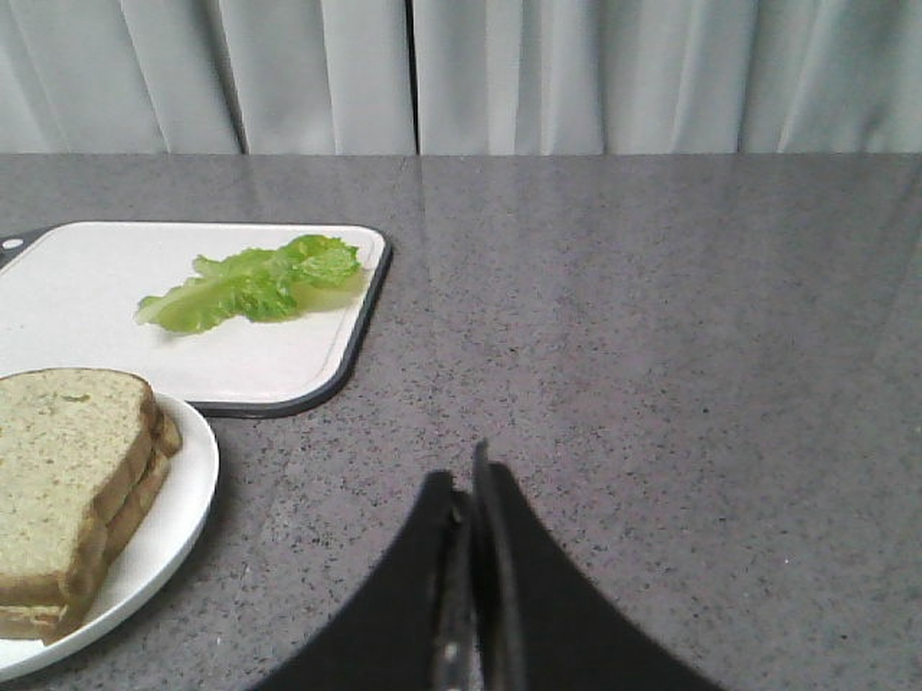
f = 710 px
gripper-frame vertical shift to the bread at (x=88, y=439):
Down 10.2 cm
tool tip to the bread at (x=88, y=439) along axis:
20.9 cm
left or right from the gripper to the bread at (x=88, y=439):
Left
